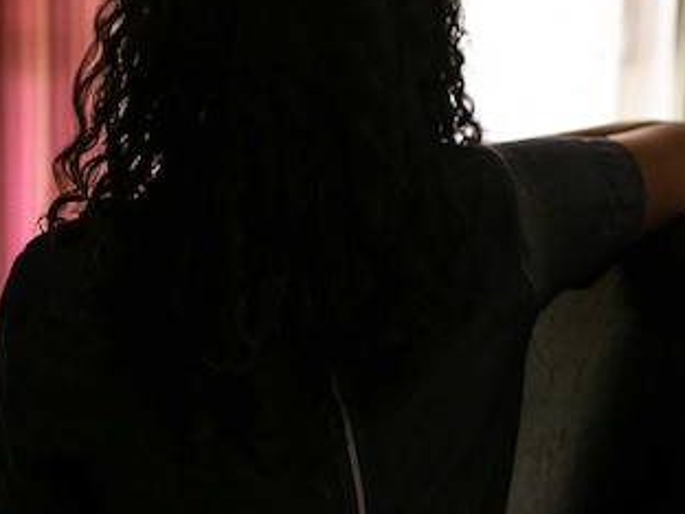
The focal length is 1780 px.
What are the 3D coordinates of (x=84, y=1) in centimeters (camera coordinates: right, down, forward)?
(-32, -32, 225)

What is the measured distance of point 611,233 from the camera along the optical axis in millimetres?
1190

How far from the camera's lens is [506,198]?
3.75 ft

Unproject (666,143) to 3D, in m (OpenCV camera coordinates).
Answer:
(0.23, -0.08, 1.27)

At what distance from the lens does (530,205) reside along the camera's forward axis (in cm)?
115

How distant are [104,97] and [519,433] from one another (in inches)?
15.7

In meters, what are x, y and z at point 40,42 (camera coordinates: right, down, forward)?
(-0.38, -0.27, 2.27)

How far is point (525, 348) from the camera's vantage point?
3.84 ft

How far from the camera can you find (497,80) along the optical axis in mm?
2232

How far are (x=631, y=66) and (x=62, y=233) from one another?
1.25 meters

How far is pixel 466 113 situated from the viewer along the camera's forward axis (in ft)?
3.96

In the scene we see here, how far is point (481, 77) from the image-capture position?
224 cm

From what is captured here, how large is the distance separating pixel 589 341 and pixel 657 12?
102 centimetres

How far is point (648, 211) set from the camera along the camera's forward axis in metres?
1.23

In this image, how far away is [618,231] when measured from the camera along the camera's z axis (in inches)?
47.0
